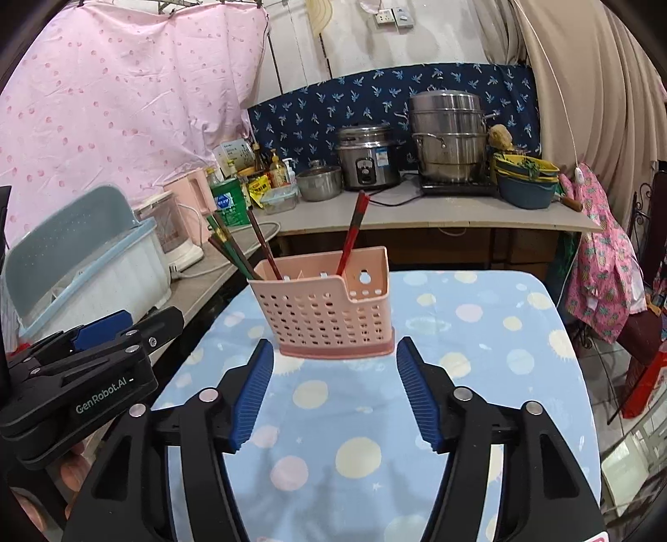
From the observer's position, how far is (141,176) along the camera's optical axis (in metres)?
0.637

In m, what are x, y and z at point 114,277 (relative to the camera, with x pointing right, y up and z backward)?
(-0.420, 0.005, -0.358)

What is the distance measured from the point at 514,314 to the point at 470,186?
56.4cm

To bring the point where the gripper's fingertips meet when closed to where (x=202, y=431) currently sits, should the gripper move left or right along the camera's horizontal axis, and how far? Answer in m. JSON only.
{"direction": "left", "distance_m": 0.039}

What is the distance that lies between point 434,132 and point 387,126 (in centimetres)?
24.7

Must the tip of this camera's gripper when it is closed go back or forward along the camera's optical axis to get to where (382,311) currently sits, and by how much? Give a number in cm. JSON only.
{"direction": "forward", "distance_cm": 20.0}

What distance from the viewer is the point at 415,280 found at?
0.503 m

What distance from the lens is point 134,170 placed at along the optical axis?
23.81 inches

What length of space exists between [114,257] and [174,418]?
470mm

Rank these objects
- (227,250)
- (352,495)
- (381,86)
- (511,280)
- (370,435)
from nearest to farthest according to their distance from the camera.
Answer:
(352,495), (370,435), (227,250), (511,280), (381,86)

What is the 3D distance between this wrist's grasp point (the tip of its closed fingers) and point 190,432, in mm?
85

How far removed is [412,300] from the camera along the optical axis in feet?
1.492

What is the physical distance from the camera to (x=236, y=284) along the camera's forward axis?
0.704 m

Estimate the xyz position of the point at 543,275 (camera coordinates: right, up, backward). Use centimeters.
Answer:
(78.2, 1.9, -73.7)

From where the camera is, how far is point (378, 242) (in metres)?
0.827

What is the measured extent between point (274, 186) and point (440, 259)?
80.6 centimetres

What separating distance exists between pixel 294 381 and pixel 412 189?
2.714 feet

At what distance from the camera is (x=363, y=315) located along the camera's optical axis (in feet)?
1.090

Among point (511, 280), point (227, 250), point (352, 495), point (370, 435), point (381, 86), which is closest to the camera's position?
point (352, 495)

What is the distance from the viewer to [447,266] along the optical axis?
0.854 metres

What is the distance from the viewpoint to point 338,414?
301 millimetres

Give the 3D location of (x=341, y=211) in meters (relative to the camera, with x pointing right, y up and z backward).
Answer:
(0.021, 0.230, -0.838)

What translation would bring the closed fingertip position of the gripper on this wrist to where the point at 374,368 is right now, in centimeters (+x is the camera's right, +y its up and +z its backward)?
(5.4, -8.9, -22.1)

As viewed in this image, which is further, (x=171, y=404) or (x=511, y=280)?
(x=511, y=280)

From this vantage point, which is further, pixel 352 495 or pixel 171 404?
pixel 171 404

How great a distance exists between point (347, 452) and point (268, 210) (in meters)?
0.888

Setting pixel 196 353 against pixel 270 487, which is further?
pixel 196 353
